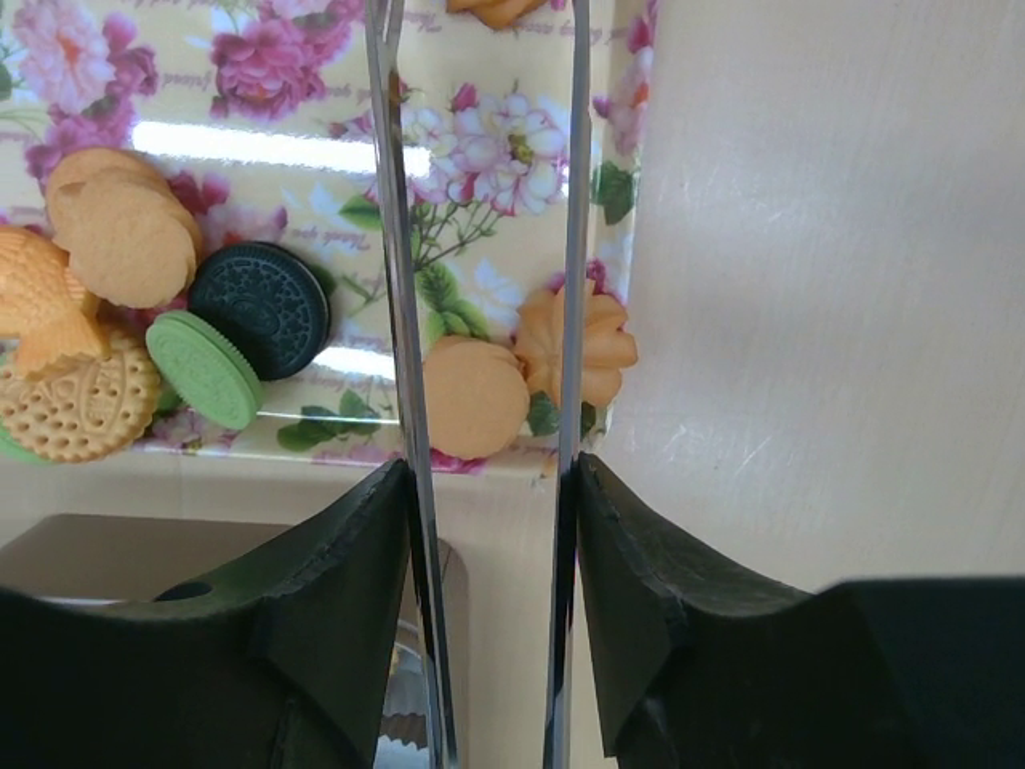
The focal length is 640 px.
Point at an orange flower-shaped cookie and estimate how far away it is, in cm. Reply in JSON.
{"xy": [610, 348], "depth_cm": 19.9}
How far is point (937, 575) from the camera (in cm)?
24.5
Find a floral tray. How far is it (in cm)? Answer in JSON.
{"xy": [241, 95], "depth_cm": 19.7}
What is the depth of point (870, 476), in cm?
23.3
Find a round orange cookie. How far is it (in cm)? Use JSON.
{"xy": [474, 388], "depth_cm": 20.8}
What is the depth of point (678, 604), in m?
0.063
